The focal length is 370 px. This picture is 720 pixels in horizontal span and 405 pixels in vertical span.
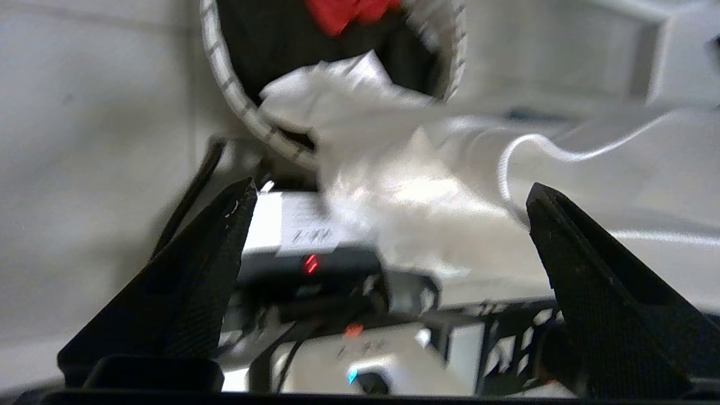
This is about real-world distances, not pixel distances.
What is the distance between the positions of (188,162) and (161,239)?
0.561 ft

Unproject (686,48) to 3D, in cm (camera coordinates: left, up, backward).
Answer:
(-99.3, 48.1, -110.5)

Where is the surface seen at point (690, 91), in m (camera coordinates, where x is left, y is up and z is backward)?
(-1.004, 0.349, -1.103)

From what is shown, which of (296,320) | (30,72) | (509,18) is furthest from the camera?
(509,18)

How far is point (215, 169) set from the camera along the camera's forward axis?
77.6 centimetres

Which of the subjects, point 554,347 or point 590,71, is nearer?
point 554,347

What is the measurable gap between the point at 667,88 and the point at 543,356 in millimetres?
1107

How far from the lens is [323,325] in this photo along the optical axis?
465 mm

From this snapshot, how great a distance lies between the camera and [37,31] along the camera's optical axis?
63.6 cm

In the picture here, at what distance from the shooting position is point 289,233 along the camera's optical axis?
1.823 ft

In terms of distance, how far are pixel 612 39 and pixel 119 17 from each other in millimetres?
1405

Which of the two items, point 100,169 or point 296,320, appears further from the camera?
point 100,169

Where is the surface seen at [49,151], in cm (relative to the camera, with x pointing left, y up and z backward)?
(57.5, 10.2, -67.1)

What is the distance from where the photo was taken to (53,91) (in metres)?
0.658

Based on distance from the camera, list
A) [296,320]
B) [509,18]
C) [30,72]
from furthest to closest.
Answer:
[509,18] > [30,72] > [296,320]

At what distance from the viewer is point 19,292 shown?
2.262 feet

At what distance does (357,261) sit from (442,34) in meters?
0.397

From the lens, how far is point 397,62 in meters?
0.549

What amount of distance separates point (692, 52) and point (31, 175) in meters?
1.704

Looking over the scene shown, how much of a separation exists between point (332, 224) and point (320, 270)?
0.076 m

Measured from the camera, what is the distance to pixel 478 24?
1005mm

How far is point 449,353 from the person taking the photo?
48.9 centimetres

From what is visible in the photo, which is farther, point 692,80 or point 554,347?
point 692,80
